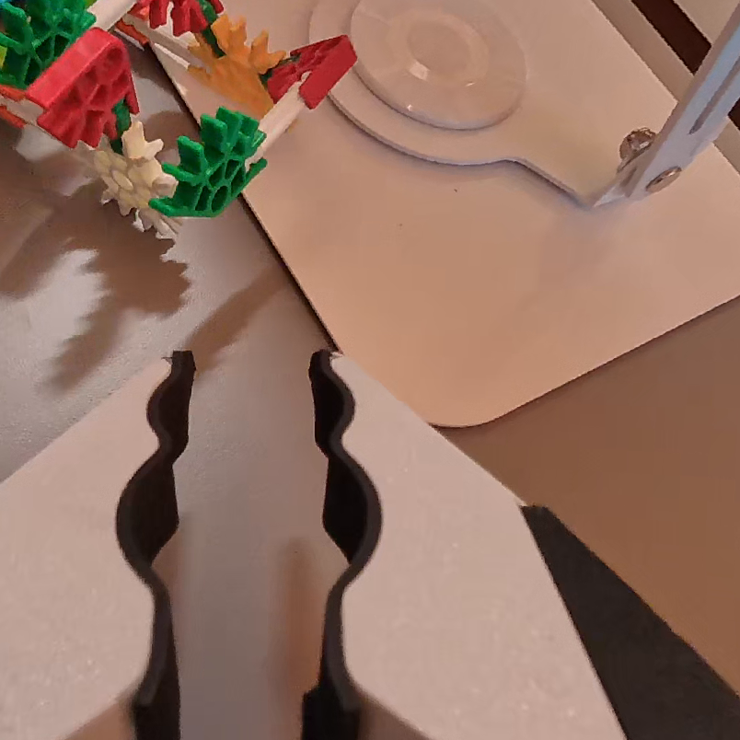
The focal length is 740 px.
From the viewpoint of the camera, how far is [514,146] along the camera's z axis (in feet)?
0.830

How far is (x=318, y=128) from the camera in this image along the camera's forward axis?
9.33 inches

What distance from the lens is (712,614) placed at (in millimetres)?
206

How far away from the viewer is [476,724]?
0.223ft

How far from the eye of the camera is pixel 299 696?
0.526 feet

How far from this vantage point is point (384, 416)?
113 millimetres

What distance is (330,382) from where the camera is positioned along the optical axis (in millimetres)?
123
